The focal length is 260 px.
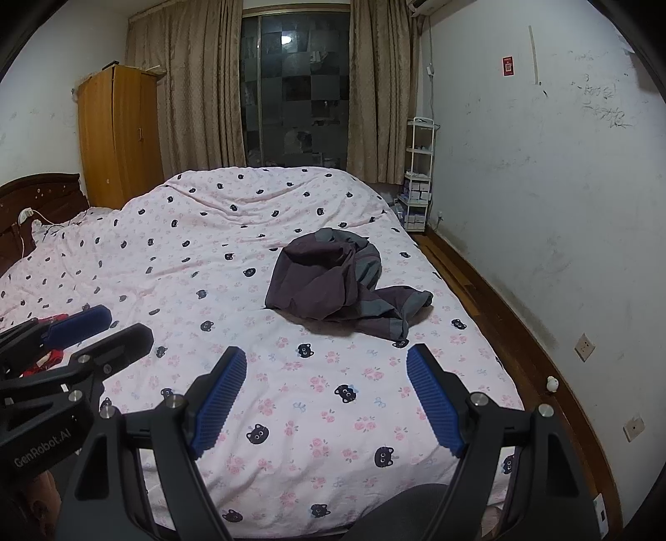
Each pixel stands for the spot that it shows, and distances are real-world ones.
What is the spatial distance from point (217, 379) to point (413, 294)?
1.429 feet

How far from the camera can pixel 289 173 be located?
1062 millimetres

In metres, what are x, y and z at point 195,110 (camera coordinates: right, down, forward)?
(-1.090, -1.425, 1.597)

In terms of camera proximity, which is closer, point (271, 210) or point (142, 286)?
point (142, 286)

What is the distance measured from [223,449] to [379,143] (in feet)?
7.23

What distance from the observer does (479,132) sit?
1159 millimetres

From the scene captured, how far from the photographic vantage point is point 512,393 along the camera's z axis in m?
0.32

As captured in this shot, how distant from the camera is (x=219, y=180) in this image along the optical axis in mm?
956

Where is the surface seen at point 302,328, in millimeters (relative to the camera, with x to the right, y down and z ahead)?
(-44, 95, 496)

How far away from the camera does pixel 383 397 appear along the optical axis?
348 mm

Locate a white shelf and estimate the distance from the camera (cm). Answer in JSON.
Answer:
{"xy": [418, 174], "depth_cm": 190.6}

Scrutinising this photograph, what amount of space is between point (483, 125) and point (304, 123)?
4.692ft

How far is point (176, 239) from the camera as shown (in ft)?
2.86

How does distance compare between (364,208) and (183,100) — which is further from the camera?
(183,100)

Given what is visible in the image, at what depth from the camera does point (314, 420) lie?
0.33 metres

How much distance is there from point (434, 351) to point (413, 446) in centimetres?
17.7

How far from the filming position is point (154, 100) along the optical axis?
1.48m

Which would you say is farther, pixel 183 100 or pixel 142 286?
pixel 183 100
